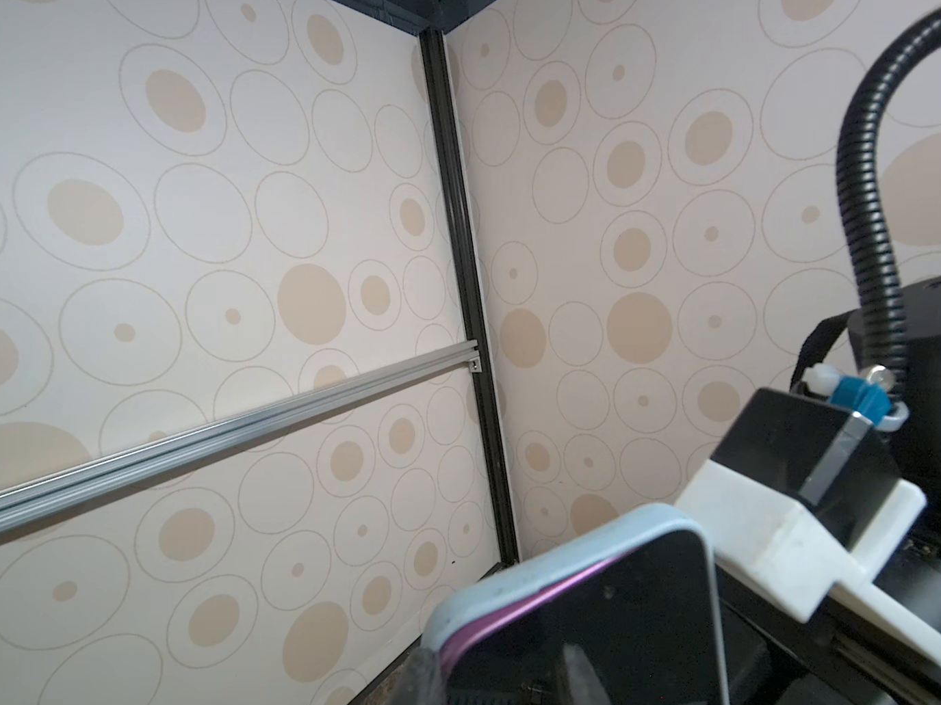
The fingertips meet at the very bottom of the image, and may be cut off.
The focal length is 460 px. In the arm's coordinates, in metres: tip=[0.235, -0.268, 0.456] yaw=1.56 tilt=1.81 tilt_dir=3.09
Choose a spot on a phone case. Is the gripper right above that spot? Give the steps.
Phone case: at (554, 563)
Going straight down, the gripper lands at: (491, 674)
Error right in the picture ≈ 0.017 m
Error up in the picture ≈ 0.013 m
Picture right, in the arm's axes = (cos(yaw), sin(yaw)) = (cos(1.56), sin(1.56)) = (0.011, 1.000)
Picture up, in the arm's axes = (-sin(yaw), cos(yaw)) = (-1.000, 0.011)
Move = error right × picture right + error up × picture up = 0.017 × (0.011, 1.000) + 0.013 × (-1.000, 0.011) = (-0.013, 0.017) m
New position = tip + move = (0.235, -0.268) + (-0.013, 0.017) = (0.222, -0.251) m
Distance to move = √((-0.013)² + 0.017²) = 0.021 m
Lined up (within 0.02 m)? 0.021 ≥ 0.02, so no
